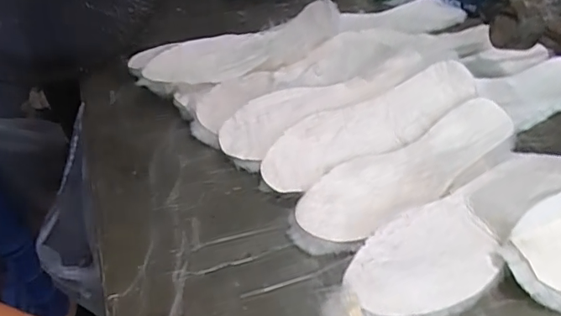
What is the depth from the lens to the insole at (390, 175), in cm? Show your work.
Edge pixels: (291, 239), (505, 111)
True span parallel to the image plane ≈ 25.2 cm
Span in pixels = √((505 - 291)² + (239 - 111)²) = 249 px
Focal length ≈ 500 px
Distance = focal length × true span / span in pixels = 500 × 25.2 / 249 = 50.6 cm
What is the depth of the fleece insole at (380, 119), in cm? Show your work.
Edge pixels: (261, 174), (473, 78)
True span parallel to the image plane ≈ 25.8 cm
Span in pixels = √((473 - 261)² + (174 - 78)²) = 233 px
Distance = focal length × true span / span in pixels = 500 × 25.8 / 233 = 55.4 cm
